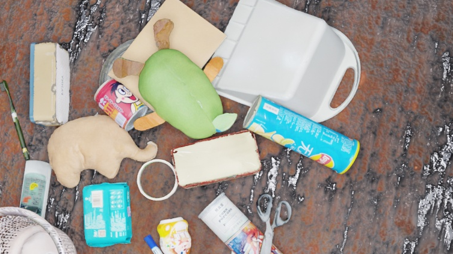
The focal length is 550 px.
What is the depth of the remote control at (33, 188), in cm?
118.6
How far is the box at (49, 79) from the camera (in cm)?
115.7
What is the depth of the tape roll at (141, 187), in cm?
114.4
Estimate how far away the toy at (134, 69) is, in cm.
107.1
